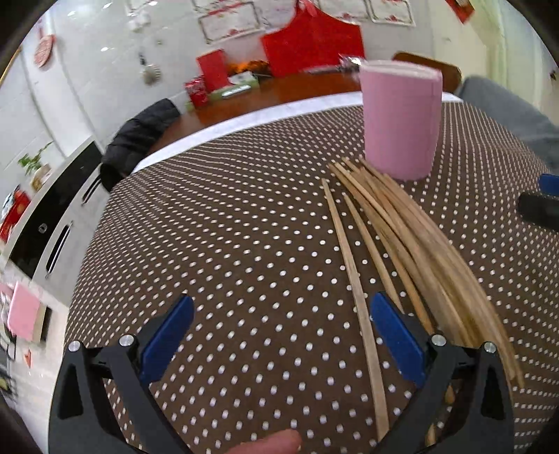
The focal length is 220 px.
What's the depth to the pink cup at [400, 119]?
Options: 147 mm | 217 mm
147 mm
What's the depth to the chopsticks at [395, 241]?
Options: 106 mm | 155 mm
155 mm
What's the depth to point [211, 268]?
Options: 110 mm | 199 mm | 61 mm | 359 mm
199 mm
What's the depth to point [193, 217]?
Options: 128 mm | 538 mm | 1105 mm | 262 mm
262 mm
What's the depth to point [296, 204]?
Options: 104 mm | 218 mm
218 mm
